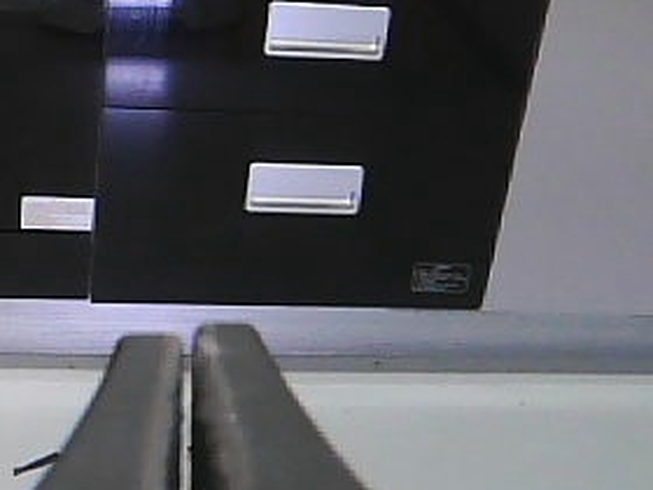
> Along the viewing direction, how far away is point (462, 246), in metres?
1.75 meters.
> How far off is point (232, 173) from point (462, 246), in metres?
0.37 meters.
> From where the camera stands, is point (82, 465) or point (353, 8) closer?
Point (82, 465).
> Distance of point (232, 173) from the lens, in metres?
1.61 meters.
